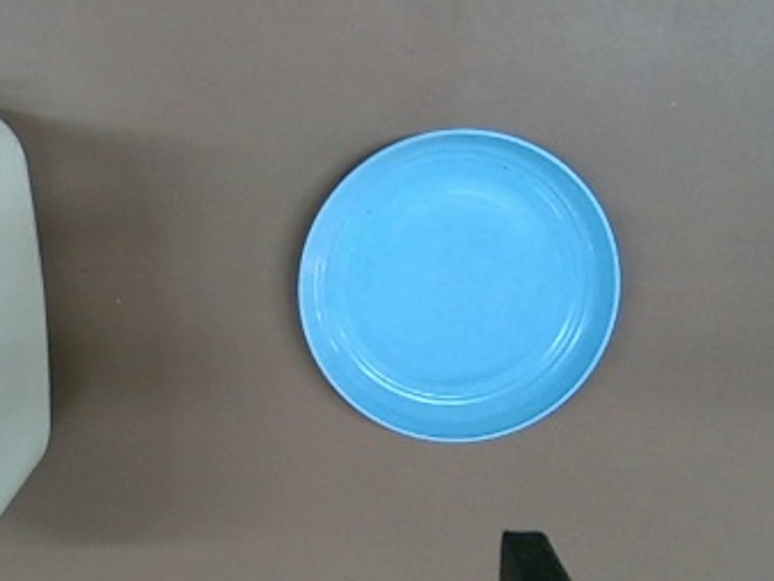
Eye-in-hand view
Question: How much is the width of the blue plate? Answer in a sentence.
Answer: The blue plate measures 7.8 inches across.

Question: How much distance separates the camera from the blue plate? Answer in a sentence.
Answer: Along the camera's viewing axis, the blue plate is 22.1 inches out.

